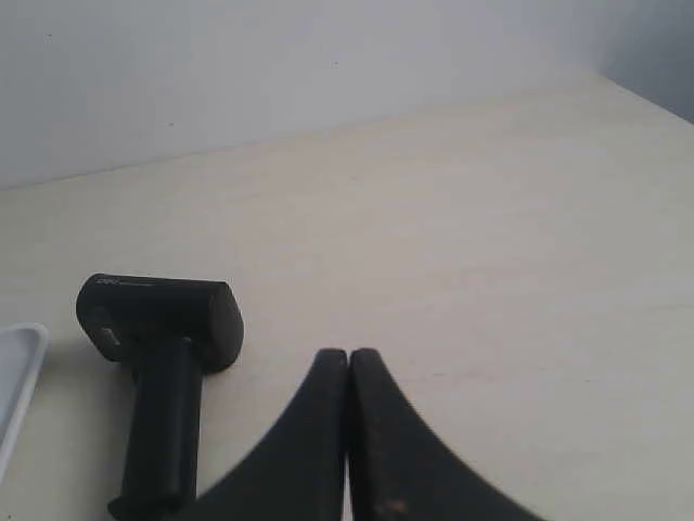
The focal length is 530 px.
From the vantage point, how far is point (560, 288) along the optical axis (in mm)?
392

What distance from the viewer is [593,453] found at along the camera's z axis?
0.936ft

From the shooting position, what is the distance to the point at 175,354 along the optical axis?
1.080ft

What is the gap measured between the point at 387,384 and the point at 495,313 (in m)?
0.298

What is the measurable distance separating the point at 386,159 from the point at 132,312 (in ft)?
1.123

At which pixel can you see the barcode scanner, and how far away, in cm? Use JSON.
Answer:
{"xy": [158, 368], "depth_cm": 32.3}

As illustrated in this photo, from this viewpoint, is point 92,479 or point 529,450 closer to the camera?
point 529,450

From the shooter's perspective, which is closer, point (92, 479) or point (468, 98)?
point (92, 479)

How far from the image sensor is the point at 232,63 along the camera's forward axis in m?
0.626

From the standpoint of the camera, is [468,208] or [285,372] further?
[468,208]

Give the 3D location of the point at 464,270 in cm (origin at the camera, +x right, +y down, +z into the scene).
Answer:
(9.4, 2.4, 42.1)

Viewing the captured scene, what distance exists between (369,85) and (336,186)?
0.180m

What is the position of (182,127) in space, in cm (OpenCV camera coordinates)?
(-20.0, -13.8, 66.0)

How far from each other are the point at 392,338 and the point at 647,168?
0.319 metres

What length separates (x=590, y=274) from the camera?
40.0cm

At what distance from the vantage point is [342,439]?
93 millimetres

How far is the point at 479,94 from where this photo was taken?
705 mm

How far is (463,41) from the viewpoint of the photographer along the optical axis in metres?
0.661
